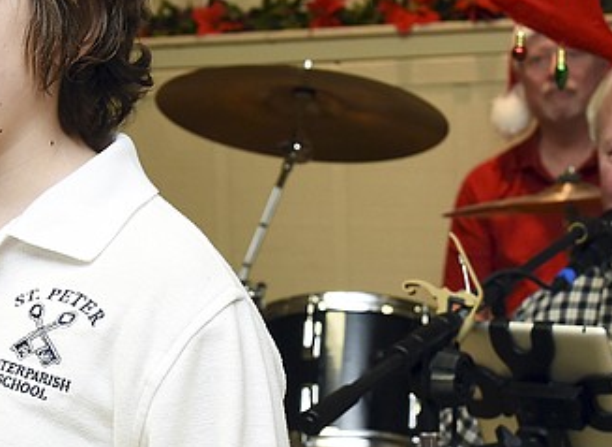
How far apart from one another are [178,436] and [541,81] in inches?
121

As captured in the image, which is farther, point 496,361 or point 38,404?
point 496,361

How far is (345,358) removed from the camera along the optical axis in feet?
9.54

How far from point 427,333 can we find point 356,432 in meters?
0.80

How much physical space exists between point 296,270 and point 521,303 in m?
1.54

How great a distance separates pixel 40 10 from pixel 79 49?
0.17 ft

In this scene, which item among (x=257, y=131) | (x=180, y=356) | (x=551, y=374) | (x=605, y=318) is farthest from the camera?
(x=257, y=131)

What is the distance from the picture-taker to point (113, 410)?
110 centimetres

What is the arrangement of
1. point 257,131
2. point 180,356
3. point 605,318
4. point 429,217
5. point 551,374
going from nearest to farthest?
point 180,356, point 551,374, point 605,318, point 257,131, point 429,217

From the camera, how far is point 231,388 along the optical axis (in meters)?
1.09

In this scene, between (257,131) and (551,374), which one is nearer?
(551,374)

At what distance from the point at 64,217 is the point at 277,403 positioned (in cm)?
20

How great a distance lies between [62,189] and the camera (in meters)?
1.18

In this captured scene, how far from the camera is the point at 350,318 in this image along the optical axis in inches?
115

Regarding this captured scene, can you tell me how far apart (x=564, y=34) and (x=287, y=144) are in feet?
2.51

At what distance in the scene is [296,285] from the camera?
187 inches

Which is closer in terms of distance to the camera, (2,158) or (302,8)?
(2,158)

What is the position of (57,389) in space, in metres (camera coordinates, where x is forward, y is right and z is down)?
(1.10, -0.17, 0.11)

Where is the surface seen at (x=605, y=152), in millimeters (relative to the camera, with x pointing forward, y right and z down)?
(2774, 507, -121)

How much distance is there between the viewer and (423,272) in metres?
4.62

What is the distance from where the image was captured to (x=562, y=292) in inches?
112

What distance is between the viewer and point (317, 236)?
473 centimetres

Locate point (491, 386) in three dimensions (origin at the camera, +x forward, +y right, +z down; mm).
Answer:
(2156, 245, 215)
